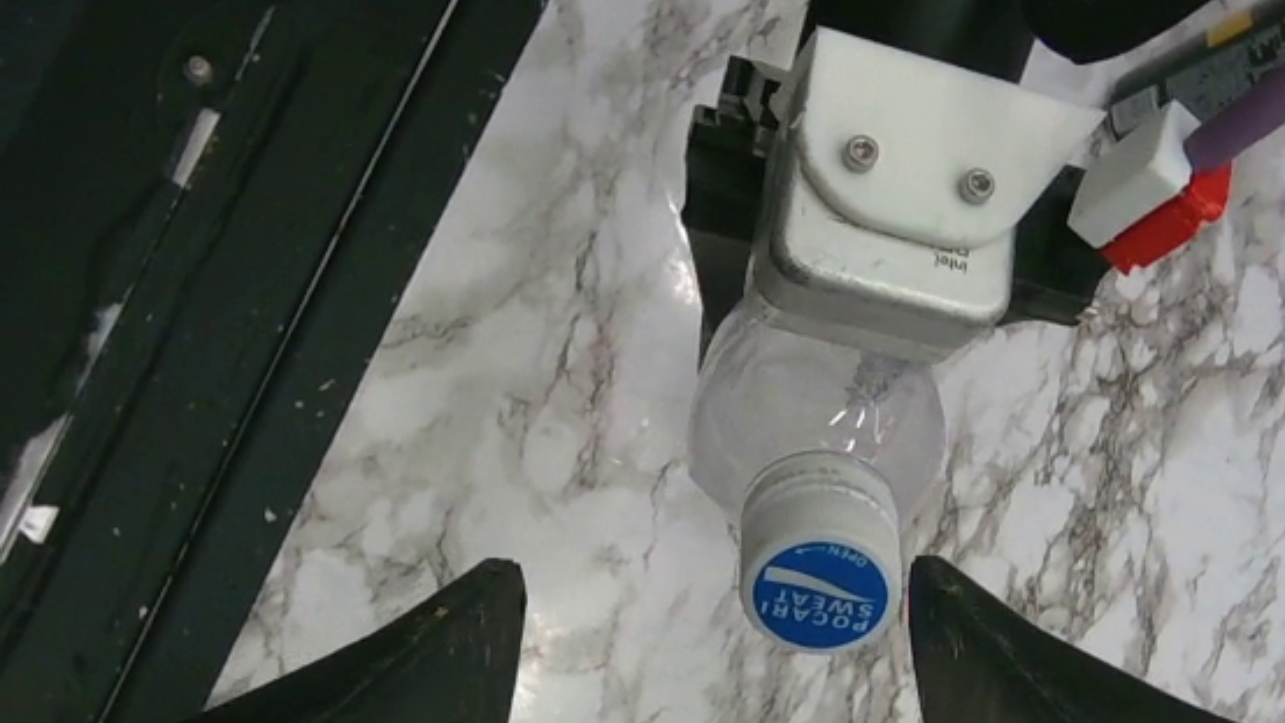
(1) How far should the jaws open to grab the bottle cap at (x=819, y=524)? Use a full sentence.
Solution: Measured across, the bottle cap at (x=819, y=524) comes to 2.9 cm.
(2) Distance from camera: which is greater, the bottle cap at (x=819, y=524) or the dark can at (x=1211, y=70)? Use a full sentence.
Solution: Between the bottle cap at (x=819, y=524) and the dark can at (x=1211, y=70), the one lying at greater depth is the dark can.
